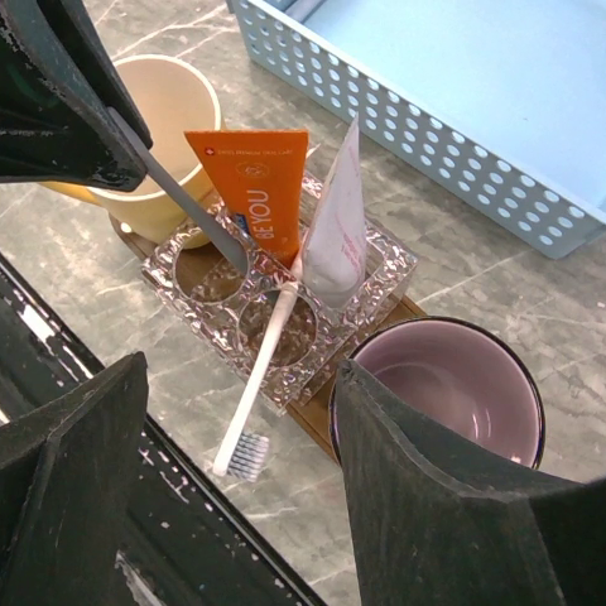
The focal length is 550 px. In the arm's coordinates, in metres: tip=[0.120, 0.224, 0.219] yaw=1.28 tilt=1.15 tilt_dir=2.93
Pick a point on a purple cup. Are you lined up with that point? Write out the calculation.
Purple cup: at (447, 366)
Where the gripper would land, going straight down: (284, 402)
Gap right in the picture ~ 0.078 m
Gap up in the picture ~ 0.020 m
Picture right, in the arm's axes = (cos(yaw), sin(yaw)) = (cos(1.28), sin(1.28)) = (0.287, 0.958)
Picture up, in the arm's axes = (-sin(yaw), cos(yaw)) = (-0.958, 0.287)
Move = gap right * picture right + gap up * picture up = 0.078 * (0.287, 0.958) + 0.020 * (-0.958, 0.287) = (0.003, 0.080) m
New position = tip + move = (0.120, 0.224) + (0.003, 0.080) = (0.123, 0.304) m
Distance to move = sqrt(0.003**2 + 0.080**2) = 0.080 m
Lined up (within 0.02 m)? 0.080 >= 0.02, so no
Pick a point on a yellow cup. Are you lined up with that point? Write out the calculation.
Yellow cup: at (168, 87)
Where the gripper would land, going straight down: (284, 402)
Gap right in the picture ~ -0.059 m
Gap up in the picture ~ 0.164 m
Picture right, in the arm's axes = (cos(yaw), sin(yaw)) = (cos(1.28), sin(1.28)) = (0.287, 0.958)
Picture up, in the arm's axes = (-sin(yaw), cos(yaw)) = (-0.958, 0.287)
Move = gap right * picture right + gap up * picture up = -0.059 * (0.287, 0.958) + 0.164 * (-0.958, 0.287) = (-0.174, -0.009) m
New position = tip + move = (0.120, 0.224) + (-0.174, -0.009) = (-0.054, 0.215) m
Distance to move = sqrt((-0.174)**2 + (-0.009)**2) = 0.174 m
Lined up (within 0.02 m)? 0.174 >= 0.02, so no
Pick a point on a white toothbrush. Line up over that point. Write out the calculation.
White toothbrush: at (243, 448)
Where the gripper would land, going straight down: (284, 402)
Gap right in the picture ~ -0.012 m
Gap up in the picture ~ -0.020 m
Picture right, in the arm's axes = (cos(yaw), sin(yaw)) = (cos(1.28), sin(1.28)) = (0.287, 0.958)
Picture up, in the arm's axes = (-sin(yaw), cos(yaw)) = (-0.958, 0.287)
Move = gap right * picture right + gap up * picture up = -0.012 * (0.287, 0.958) + (-0.020) * (-0.958, 0.287) = (0.016, -0.017) m
New position = tip + move = (0.120, 0.224) + (0.016, -0.017) = (0.136, 0.207) m
Distance to move = sqrt(0.016**2 + (-0.017)**2) = 0.023 m
Lined up already (within 0.02 m)? 0.023 >= 0.02, so no
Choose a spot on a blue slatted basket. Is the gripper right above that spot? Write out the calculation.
Blue slatted basket: at (537, 100)
Where the gripper would land, going straight down: (284, 402)
Gap right in the picture ~ 0.167 m
Gap up in the picture ~ 0.214 m
Picture right, in the arm's axes = (cos(yaw), sin(yaw)) = (cos(1.28), sin(1.28)) = (0.287, 0.958)
Picture up, in the arm's axes = (-sin(yaw), cos(yaw)) = (-0.958, 0.287)
Move = gap right * picture right + gap up * picture up = 0.167 * (0.287, 0.958) + 0.214 * (-0.958, 0.287) = (-0.157, 0.221) m
New position = tip + move = (0.120, 0.224) + (-0.157, 0.221) = (-0.037, 0.445) m
Distance to move = sqrt((-0.157)**2 + 0.221**2) = 0.271 m
Lined up (within 0.02 m)? 0.271 >= 0.02, so no
